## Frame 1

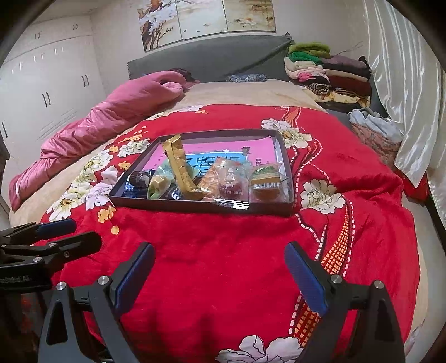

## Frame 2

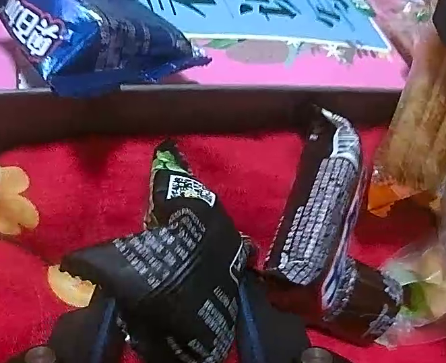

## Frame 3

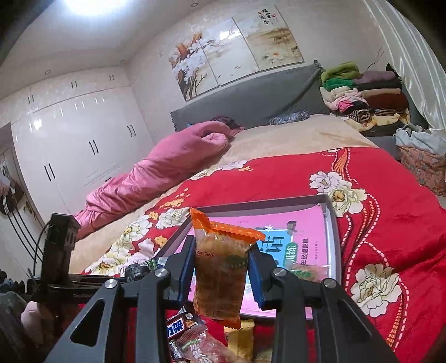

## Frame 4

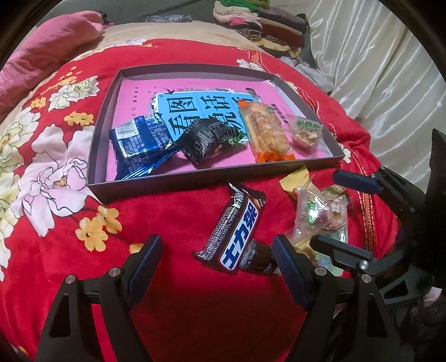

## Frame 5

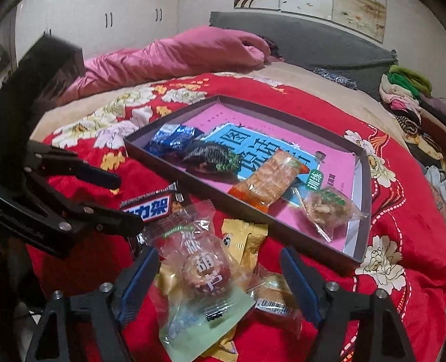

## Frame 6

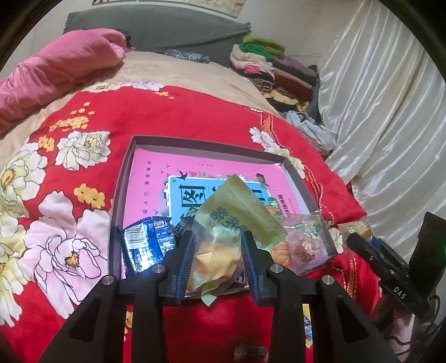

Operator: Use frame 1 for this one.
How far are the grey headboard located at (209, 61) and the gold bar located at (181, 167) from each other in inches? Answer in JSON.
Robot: {"result_in": 80.7}
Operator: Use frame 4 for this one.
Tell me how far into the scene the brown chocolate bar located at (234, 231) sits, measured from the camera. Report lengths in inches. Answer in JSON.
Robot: {"result_in": 4.9}
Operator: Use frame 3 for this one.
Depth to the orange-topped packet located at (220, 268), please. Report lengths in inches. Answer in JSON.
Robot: {"result_in": 4.0}
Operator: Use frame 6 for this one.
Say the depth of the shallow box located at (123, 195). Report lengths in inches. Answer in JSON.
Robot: {"result_in": 7.3}
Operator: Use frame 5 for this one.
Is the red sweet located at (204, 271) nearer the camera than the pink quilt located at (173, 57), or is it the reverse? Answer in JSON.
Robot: {"result": "red sweet"}
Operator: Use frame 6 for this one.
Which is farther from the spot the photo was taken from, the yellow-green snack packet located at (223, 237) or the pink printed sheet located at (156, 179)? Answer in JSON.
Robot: {"result": "pink printed sheet"}
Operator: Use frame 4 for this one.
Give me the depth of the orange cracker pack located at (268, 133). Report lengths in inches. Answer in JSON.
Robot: {"result_in": 6.9}
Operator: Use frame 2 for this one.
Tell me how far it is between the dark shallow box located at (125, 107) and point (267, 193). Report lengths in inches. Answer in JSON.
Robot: {"result_in": 2.2}
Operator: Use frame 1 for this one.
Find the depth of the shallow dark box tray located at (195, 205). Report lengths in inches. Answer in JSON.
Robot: {"result_in": 8.7}
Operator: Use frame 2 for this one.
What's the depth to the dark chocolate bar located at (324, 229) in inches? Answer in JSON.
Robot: {"result_in": 4.5}
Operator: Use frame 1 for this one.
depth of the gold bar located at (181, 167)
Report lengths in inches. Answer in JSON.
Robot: {"result_in": 9.2}
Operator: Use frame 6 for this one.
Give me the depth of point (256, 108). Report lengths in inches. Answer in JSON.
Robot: {"result_in": 26.0}
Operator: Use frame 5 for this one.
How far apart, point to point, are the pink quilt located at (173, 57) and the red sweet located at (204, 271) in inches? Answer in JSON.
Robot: {"result_in": 31.9}
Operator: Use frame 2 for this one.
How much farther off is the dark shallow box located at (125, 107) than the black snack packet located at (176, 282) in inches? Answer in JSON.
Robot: {"result_in": 0.8}
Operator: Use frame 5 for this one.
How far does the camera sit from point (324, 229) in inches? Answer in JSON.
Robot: {"result_in": 5.9}
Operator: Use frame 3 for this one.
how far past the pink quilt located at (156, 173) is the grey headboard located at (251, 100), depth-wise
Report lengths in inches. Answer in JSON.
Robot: {"result_in": 39.8}
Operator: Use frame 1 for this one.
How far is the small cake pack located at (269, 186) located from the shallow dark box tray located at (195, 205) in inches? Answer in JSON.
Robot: {"result_in": 3.8}
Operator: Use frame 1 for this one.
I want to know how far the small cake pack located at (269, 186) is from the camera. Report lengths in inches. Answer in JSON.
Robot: {"result_in": 7.5}
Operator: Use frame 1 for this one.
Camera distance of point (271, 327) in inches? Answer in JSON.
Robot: {"result_in": 4.9}
